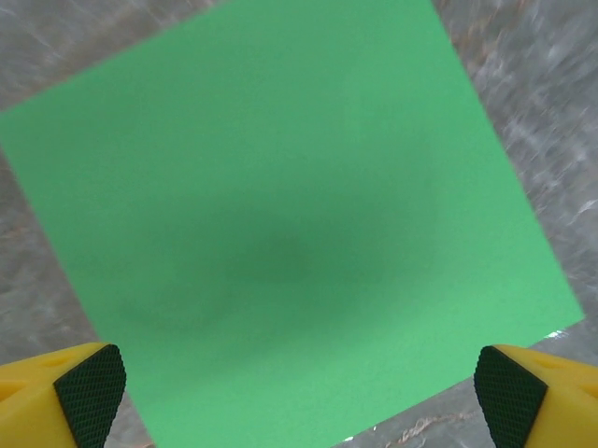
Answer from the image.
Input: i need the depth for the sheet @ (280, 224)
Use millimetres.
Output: ~155mm
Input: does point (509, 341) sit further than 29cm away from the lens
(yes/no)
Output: No
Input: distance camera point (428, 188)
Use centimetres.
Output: ~15.5cm
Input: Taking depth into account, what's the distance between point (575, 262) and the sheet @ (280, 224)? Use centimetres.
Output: ~12.8cm
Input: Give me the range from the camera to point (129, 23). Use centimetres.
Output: ~15.3cm
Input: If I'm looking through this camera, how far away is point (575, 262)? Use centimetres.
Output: ~15.7cm
